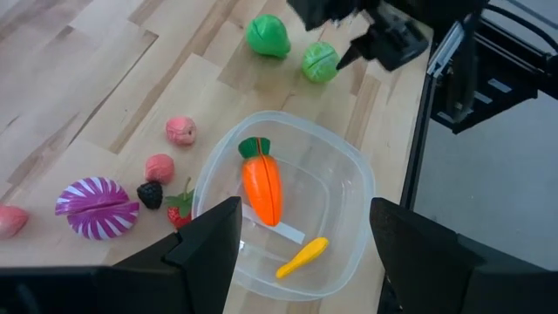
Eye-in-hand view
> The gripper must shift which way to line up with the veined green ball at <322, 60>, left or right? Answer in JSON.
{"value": "right"}
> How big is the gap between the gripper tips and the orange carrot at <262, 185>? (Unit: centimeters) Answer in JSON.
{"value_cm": 17.0}
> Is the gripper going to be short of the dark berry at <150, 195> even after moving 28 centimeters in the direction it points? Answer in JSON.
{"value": false}
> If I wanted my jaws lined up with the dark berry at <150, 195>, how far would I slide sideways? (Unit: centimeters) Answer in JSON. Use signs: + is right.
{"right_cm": -13.5}
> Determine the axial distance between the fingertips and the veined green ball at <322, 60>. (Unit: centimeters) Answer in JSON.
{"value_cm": 28.7}
